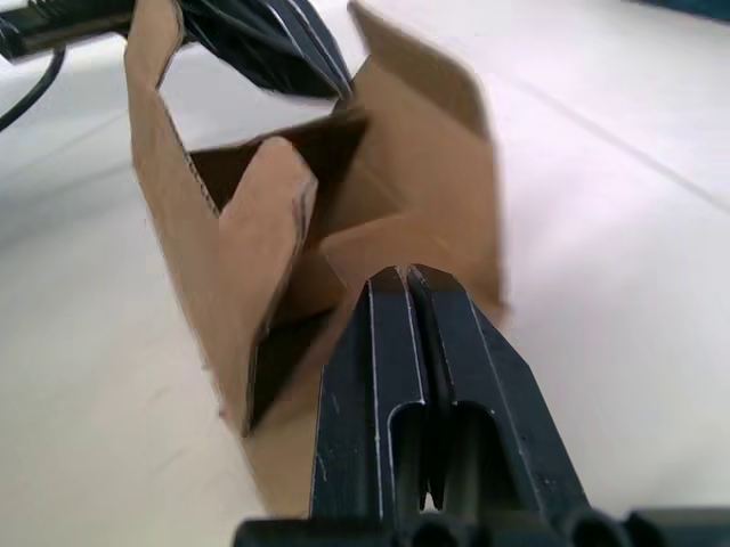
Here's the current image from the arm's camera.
I want the one farther from the camera, the surface at (698, 201) or the surface at (17, 42). -> The surface at (698, 201).
I want the one farther from the camera, the surface at (340, 182) or the surface at (219, 506). -> The surface at (340, 182).
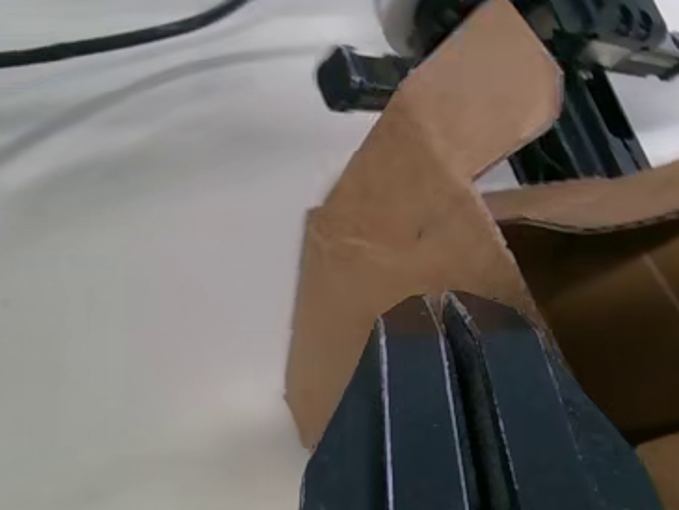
I want the one farther from the camera, the surface at (564, 477) or the surface at (15, 324). -> The surface at (15, 324).
I want the one farther from the camera, the surface at (36, 222) or the surface at (402, 120). -> The surface at (36, 222).
